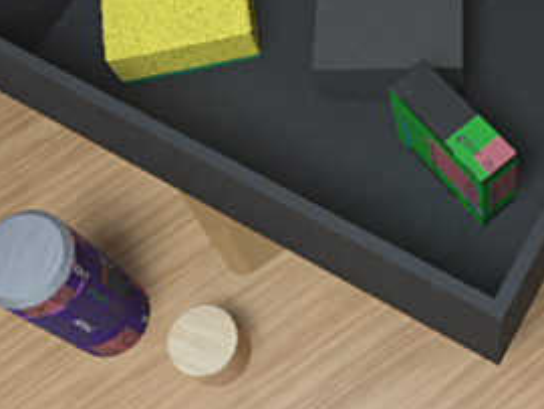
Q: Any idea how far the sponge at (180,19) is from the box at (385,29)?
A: 140 millimeters
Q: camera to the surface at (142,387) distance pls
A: 625 millimeters
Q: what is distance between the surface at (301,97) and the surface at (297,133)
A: 27 millimeters
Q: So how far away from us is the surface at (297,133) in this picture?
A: 659 millimeters
